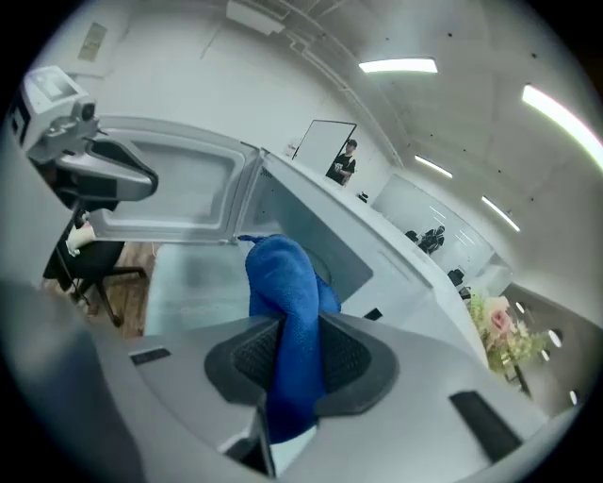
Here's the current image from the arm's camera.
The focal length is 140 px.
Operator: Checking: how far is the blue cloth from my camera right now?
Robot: 10.6 cm.
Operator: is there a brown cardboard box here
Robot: No.
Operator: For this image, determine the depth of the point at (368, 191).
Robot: 515.8 cm.
